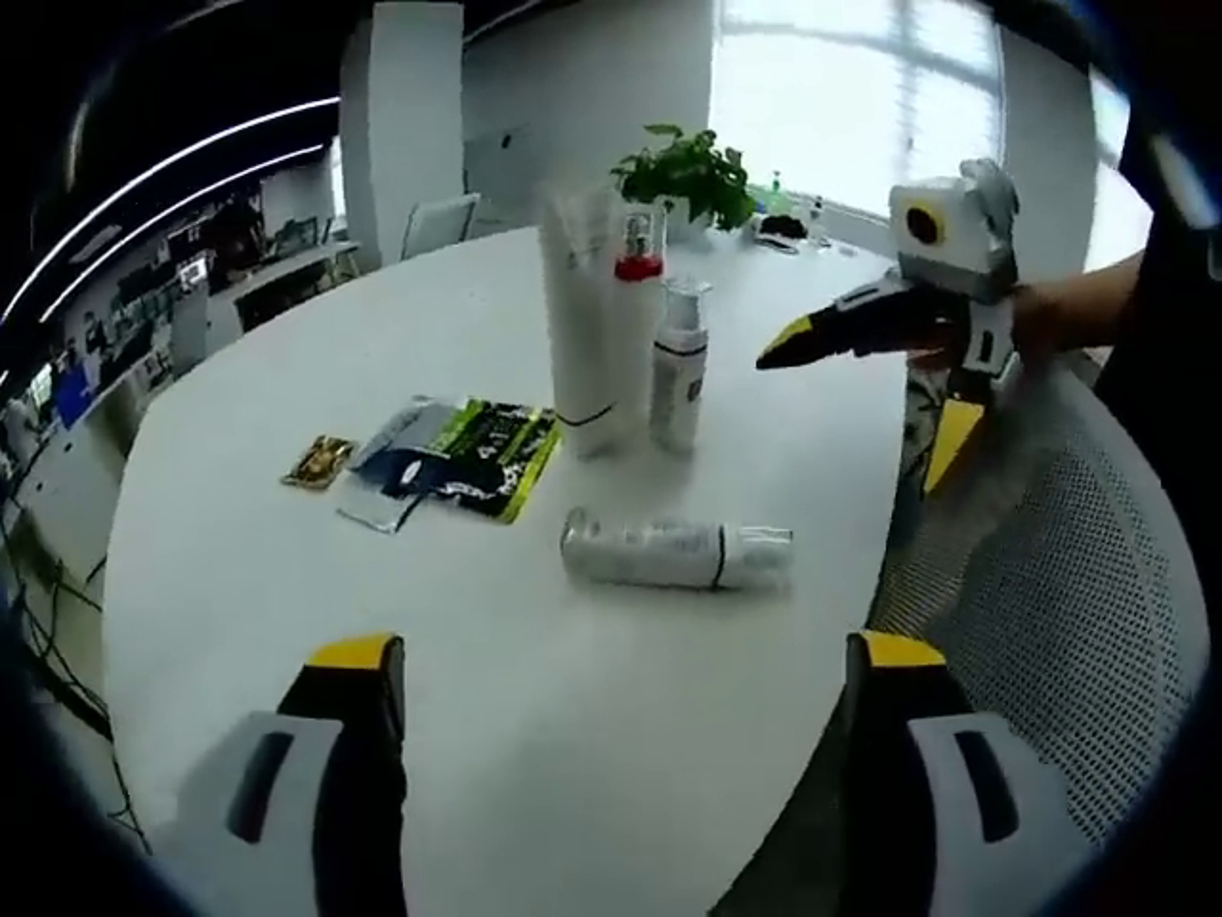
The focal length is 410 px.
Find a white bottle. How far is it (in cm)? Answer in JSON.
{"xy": [680, 344], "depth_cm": 23.8}
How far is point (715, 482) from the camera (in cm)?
27.5
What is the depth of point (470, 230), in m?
1.317
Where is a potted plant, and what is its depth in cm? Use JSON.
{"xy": [690, 176], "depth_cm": 78.3}
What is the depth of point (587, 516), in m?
0.213
